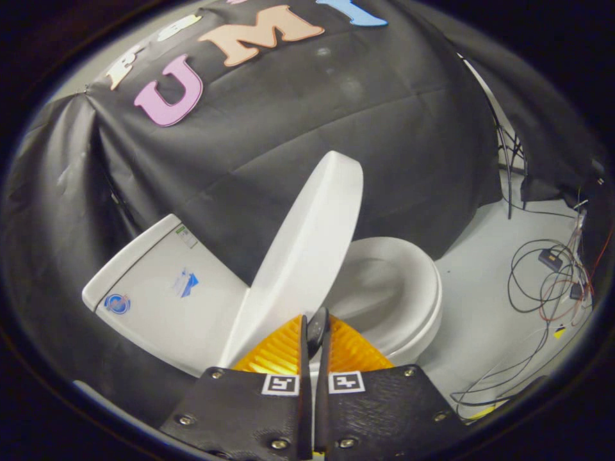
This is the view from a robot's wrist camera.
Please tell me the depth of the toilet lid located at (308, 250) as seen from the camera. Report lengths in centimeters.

13.2 cm

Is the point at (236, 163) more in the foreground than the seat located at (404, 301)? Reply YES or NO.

NO

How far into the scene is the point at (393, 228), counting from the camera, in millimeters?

695 mm

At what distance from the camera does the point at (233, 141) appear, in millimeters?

603 mm

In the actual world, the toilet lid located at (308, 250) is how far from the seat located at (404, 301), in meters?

0.236 m

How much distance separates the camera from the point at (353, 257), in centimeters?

41.0 cm

